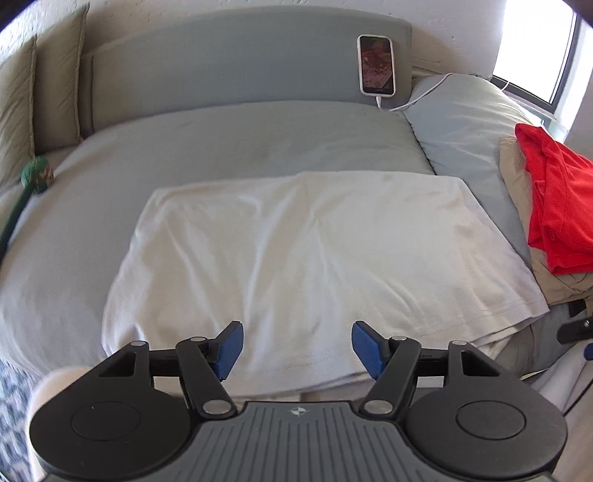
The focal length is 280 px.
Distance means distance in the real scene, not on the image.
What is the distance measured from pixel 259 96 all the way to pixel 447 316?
60.2 centimetres

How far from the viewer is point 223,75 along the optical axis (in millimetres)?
531

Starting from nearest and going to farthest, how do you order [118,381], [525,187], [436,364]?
[118,381], [436,364], [525,187]

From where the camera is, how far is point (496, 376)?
66 millimetres

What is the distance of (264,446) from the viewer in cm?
4.7

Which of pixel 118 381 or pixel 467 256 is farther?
pixel 467 256

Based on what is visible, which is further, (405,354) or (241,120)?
(241,120)

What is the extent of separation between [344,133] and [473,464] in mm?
491

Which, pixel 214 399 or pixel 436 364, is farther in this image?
pixel 436 364

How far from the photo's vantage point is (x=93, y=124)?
565 mm

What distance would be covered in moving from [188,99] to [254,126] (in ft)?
0.858

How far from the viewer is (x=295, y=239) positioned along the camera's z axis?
0.866 ft

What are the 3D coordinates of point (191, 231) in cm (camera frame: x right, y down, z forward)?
(-11.1, -2.9, 26.4)

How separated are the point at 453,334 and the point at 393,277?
72 millimetres

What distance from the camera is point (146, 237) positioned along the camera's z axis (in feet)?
0.829

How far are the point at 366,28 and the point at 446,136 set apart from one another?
0.343m

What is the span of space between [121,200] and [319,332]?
326 mm

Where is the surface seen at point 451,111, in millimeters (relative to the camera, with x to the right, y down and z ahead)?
(308, -302, 437)

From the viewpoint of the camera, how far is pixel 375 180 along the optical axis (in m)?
0.327

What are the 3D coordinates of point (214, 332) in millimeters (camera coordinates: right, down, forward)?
(-63, 53, 192)

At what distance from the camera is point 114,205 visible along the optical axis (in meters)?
0.316

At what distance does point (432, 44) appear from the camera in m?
0.547

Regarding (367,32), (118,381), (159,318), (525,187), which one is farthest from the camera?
(367,32)
